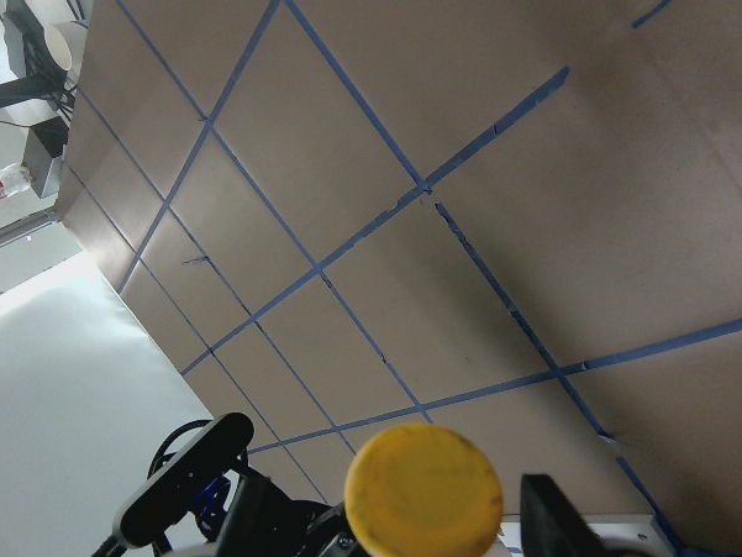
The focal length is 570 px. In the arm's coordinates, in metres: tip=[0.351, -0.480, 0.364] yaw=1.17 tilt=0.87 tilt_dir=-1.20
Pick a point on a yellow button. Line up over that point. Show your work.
Yellow button: pixel (421, 490)
Spot straight below the gripper: (724, 123)
Error right in the image ~ 0.009 m (measured in the arm's xy plane; from this camera angle, the point appears left of the landing spot)
Error up in the image ~ 0.019 m (measured in the arm's xy plane; from this camera angle, the point appears below the landing spot)
Image right, in the arm's axes = (cos(yaw), sin(yaw)) = (cos(1.17), sin(1.17)) = (0.390, 0.921)
Image up, in the arm's axes = (-sin(yaw), cos(yaw)) = (-0.921, 0.390)
Move = error right * image right + error up * image up = 0.009 * (0.390, 0.921) + 0.019 * (-0.921, 0.390) = (-0.014, 0.016) m
Target = tip + move = (0.351, -0.480) + (-0.014, 0.016) = (0.337, -0.464) m
Length of the move = sqrt((-0.014)**2 + 0.016**2) = 0.021 m
Already lined up (within 0.02 m)? 0.021 >= 0.02, so no
